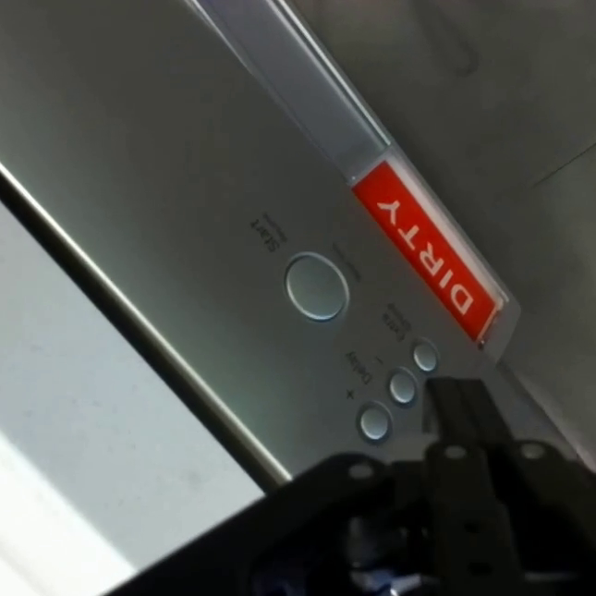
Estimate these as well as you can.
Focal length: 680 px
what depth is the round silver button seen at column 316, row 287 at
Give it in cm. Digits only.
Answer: 20.5
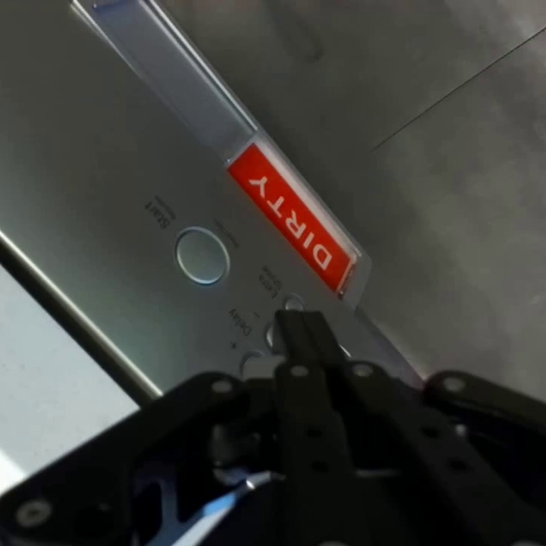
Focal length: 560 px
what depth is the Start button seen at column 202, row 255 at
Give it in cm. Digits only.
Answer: 20.1
